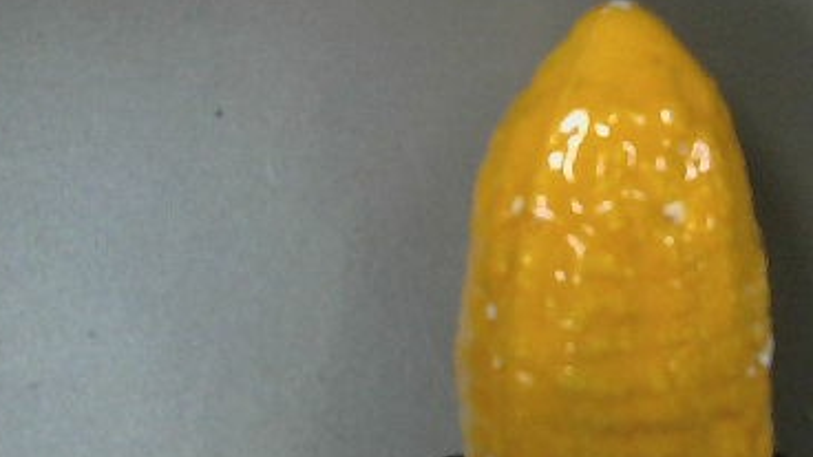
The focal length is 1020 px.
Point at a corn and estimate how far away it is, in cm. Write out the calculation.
Pixel: (613, 356)
Opposite edges: (458, 339), (772, 339)
Span in pixels = 772 − 458 = 314 px
Actual span ≈ 4.0 cm
Distance = focal length × actual span ÷ span in pixels = 1020 × 4.0 ÷ 314 = 13.0 cm
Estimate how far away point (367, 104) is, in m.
0.147
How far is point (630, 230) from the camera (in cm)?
12.2
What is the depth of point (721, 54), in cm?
14.4
